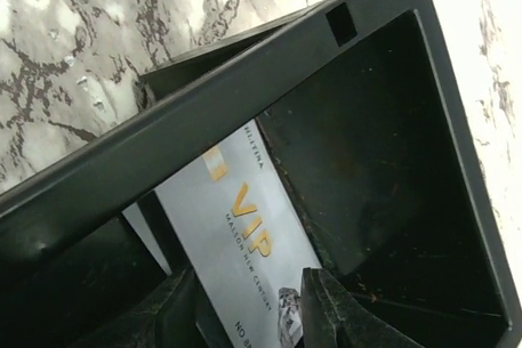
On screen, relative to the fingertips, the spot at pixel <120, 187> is higher.
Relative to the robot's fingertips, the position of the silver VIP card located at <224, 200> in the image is higher.
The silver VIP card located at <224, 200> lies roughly 0.03 metres from the fingertips.
